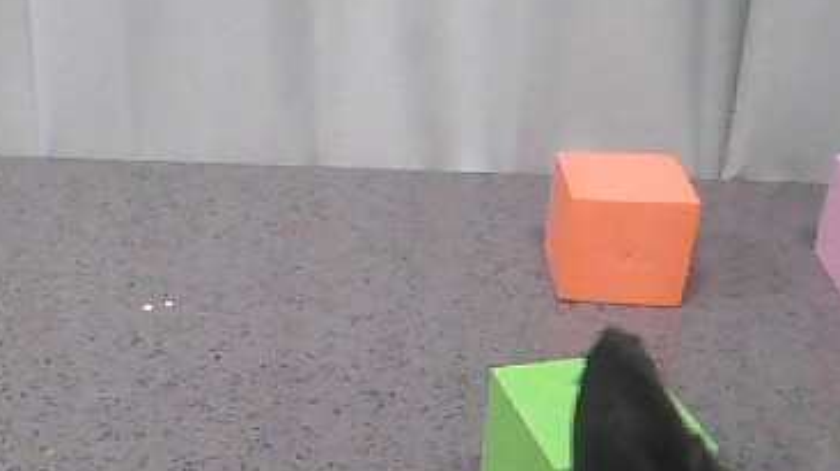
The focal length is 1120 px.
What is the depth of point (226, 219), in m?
0.67
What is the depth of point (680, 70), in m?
0.70
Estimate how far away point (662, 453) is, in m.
0.10
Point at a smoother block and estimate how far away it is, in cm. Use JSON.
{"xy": [623, 207], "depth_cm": 56.0}
